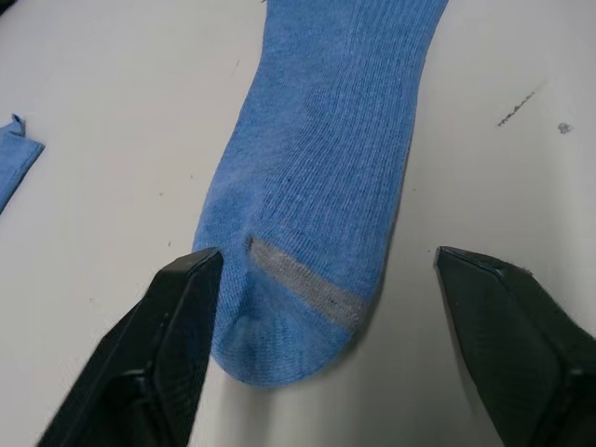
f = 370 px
Point (x=328, y=375) is how far from the camera? (in mm) No need to be exact. Return JSON.
Answer:
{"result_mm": 108}
Point (x=238, y=124) is how far from the camera? (in mm) No need to be exact. Return JSON.
Answer:
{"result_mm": 159}
Point (x=521, y=318) is how far from the camera? (in mm) No need to be exact. Return JSON.
Answer:
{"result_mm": 66}
Point (x=473, y=110) is how far from the camera? (in mm) No need to be exact. Return JSON.
Answer:
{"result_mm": 126}
